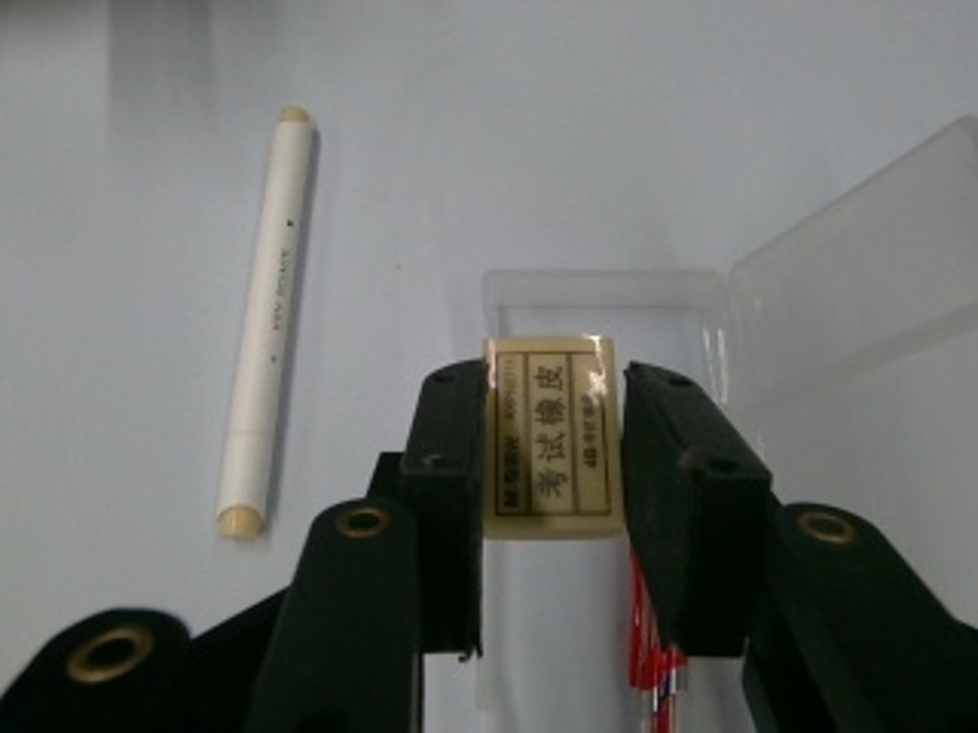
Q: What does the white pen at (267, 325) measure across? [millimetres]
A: 14 millimetres, roughly.
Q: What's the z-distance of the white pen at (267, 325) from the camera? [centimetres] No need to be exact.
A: It's 20 centimetres away.
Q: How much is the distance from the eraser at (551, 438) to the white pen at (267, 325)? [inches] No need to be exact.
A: approx 5 inches
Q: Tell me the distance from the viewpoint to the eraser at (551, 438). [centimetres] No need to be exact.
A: Somewhere near 9 centimetres.
